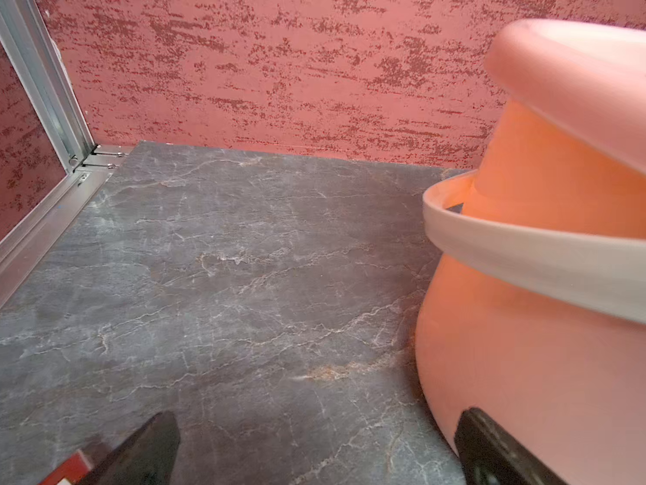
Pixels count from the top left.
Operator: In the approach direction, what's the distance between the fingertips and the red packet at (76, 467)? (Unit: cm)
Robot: Roughly 2.1 centimetres ahead of the tips.
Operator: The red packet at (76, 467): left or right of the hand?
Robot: I'm going with left.
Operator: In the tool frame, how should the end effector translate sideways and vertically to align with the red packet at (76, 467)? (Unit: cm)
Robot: Move the gripper 11.6 centimetres to the left and 5.9 centimetres down.
